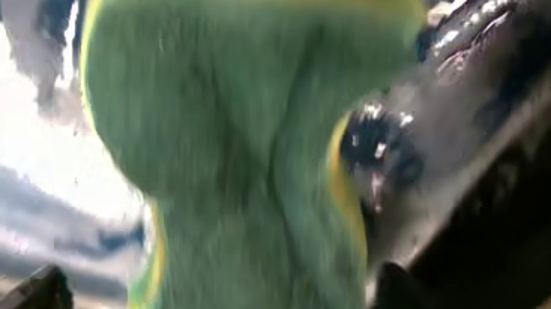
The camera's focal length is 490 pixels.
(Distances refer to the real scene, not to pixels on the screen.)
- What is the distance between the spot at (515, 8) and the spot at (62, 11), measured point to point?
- 4.3 inches
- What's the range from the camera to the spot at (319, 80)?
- 3.6 inches
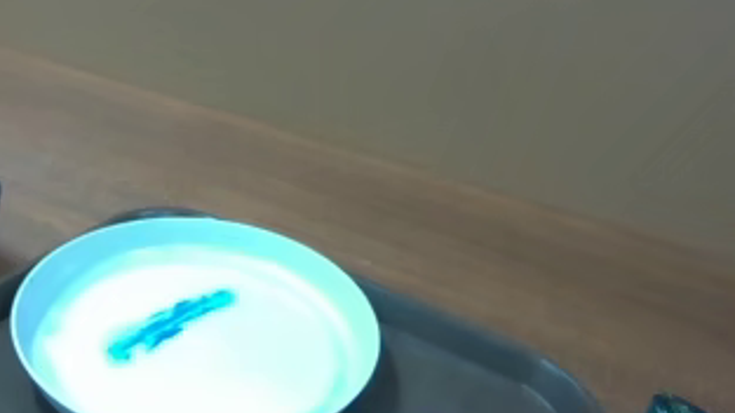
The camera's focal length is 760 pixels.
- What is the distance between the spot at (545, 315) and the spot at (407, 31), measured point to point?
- 9.9 inches
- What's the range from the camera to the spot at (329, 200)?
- 22.5 inches
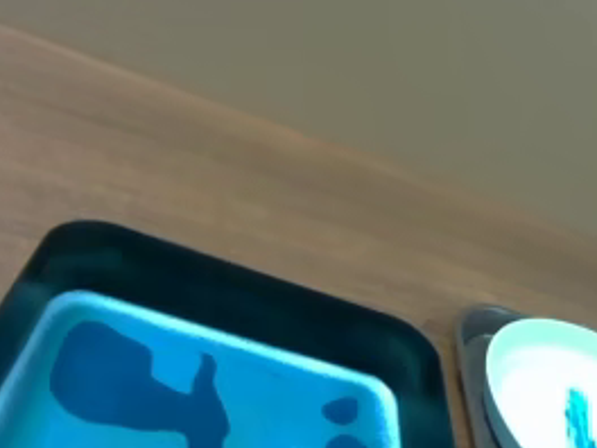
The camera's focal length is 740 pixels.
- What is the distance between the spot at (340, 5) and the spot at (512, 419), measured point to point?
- 13.6 inches
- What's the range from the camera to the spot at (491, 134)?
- 25.1 inches
